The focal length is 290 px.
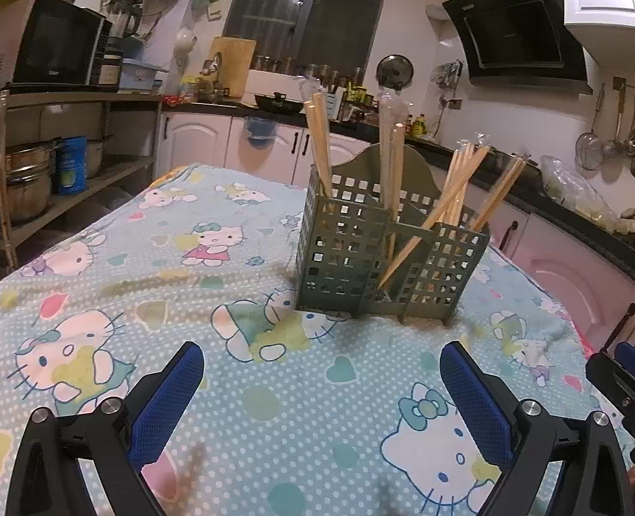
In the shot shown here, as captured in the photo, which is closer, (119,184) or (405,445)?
(405,445)

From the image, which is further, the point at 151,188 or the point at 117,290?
the point at 151,188

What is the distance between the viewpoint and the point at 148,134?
134.5 cm

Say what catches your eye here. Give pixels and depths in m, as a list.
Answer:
- desk (84, 296): 0.191 m
- green utensil holder (387, 254): 0.255 m

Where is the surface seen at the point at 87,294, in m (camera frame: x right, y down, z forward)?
(-0.200, 0.030, 0.194)

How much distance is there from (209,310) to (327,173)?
144mm

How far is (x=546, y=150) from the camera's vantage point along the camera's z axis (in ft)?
3.20

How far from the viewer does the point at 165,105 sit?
1.29 m

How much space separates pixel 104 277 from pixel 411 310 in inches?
12.06

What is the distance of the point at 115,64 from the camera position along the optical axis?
72.7cm

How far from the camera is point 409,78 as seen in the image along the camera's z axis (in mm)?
1894

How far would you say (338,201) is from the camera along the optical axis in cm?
22.3

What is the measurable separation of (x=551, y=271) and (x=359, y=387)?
1.964 ft

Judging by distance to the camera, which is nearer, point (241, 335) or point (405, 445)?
point (405, 445)

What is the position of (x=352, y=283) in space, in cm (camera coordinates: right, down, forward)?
(3.2, 2.2, 26.1)

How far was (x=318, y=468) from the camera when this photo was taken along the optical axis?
0.13 m

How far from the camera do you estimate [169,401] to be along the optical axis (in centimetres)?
7.8

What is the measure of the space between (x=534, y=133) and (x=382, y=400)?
4.929 feet
